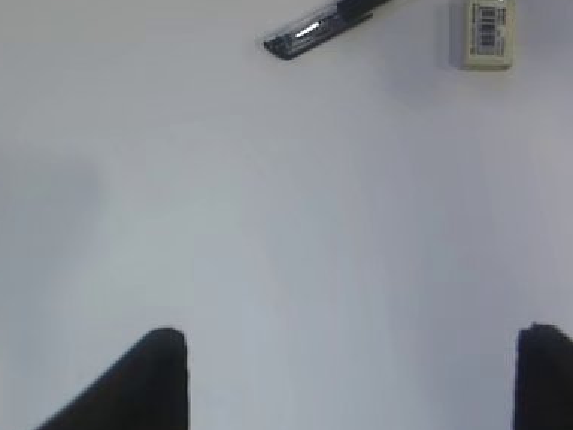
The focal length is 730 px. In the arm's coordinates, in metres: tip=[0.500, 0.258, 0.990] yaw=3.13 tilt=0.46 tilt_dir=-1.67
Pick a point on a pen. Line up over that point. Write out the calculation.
Pen: pixel (342, 15)
Spot straight below the gripper: (324, 297)
Gap right in the image ≈ 0.007 m
Gap up in the image ≈ 0.129 m
Image right, in the arm's axes = (cos(yaw), sin(yaw)) = (cos(3.13), sin(3.13)) = (-1.000, 0.012)
Image up, in the arm's axes = (-sin(yaw), cos(yaw)) = (-0.012, -1.000)
Move = gap right × image right + gap up × image up = 0.007 × (-1.000, 0.012) + 0.129 × (-0.012, -1.000) = (-0.009, -0.129) m
Target = tip + move = (0.500, 0.258) + (-0.009, -0.129) = (0.491, 0.129) m
Length of the move = √((-0.009)² + (-0.129)²) = 0.129 m
Lined up to begin with (within 0.02 m)? 0.129 ≥ 0.02, so no
